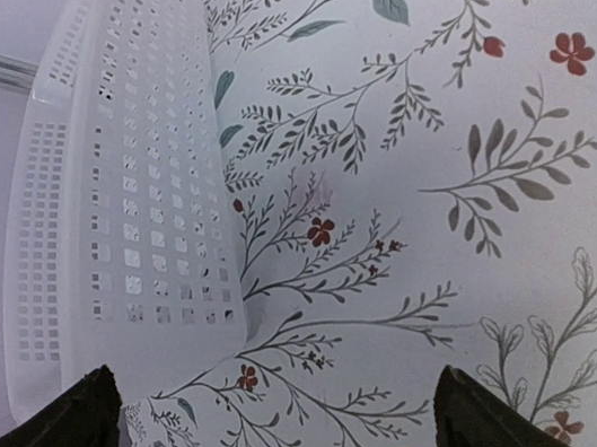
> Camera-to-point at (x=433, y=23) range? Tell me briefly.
Roughly 141 mm from the viewpoint.
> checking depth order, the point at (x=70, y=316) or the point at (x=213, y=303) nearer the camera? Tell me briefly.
Pretty sure it's the point at (x=70, y=316).
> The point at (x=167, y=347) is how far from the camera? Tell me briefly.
About 140 mm from the camera.
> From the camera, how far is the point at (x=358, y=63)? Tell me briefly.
The point at (x=358, y=63) sits about 168 mm away.
